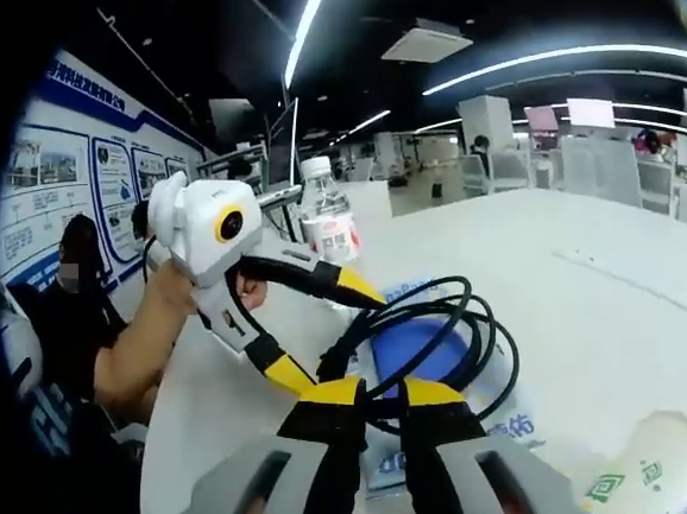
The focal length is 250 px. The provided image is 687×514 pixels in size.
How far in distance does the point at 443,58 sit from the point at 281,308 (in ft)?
14.25

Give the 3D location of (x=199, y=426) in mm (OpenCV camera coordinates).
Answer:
(-141, 151, 164)

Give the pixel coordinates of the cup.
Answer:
[642,474]

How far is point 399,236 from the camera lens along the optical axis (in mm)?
526

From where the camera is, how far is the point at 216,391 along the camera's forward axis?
209mm

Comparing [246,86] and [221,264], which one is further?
[246,86]

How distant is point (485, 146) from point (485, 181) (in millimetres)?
532

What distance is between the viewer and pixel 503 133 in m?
3.75

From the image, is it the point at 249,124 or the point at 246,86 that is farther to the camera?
the point at 249,124

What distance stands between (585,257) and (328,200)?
38.2cm

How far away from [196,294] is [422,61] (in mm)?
4031

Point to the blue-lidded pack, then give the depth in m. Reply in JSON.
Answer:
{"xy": [399, 343], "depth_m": 0.200}

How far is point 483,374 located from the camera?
140 millimetres

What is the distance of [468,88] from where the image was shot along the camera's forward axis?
372.2cm

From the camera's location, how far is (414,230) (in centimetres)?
53.8

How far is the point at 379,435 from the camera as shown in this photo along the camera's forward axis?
0.413ft

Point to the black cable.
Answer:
(449, 316)

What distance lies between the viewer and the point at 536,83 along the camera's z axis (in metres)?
2.83

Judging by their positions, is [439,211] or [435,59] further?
[435,59]

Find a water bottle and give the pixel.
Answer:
(327, 221)

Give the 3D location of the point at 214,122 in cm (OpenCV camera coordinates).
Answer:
(-79.1, -78.7, 119.9)
